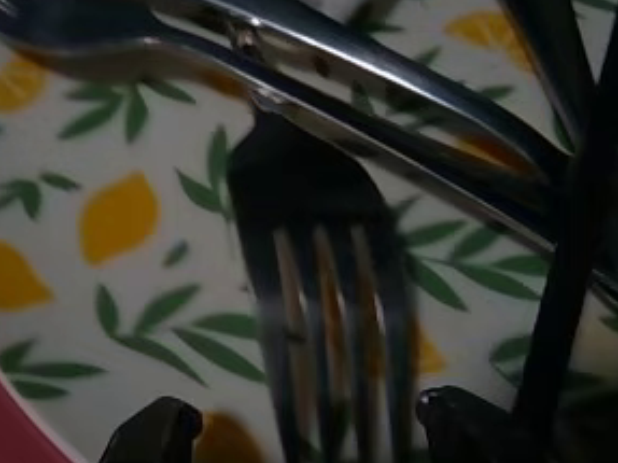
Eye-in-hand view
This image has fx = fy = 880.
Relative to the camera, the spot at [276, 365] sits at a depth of 0.122 m.
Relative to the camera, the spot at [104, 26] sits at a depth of 0.148 m.
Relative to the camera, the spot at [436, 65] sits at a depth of 0.158 m.
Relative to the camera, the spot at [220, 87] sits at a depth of 0.151 m.
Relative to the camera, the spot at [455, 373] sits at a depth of 0.127 m.
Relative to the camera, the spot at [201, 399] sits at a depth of 0.126 m.
